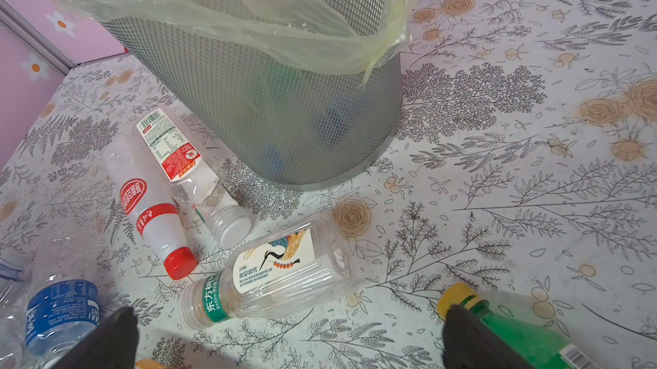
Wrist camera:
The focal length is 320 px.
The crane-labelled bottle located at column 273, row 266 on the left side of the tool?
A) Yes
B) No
A
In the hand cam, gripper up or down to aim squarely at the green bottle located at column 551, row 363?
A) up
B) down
B
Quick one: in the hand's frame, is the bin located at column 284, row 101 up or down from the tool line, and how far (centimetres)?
1.1 cm up.
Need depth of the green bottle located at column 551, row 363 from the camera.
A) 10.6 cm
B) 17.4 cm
B
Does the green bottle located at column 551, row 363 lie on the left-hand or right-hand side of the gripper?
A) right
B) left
A
